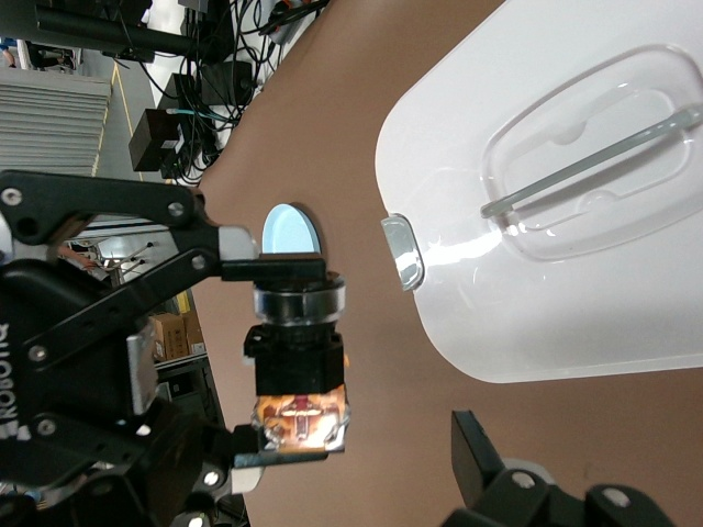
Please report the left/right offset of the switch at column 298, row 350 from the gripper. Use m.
Left: 0.014 meters
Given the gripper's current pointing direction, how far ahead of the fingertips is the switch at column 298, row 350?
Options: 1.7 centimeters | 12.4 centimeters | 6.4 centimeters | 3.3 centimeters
3.3 centimeters
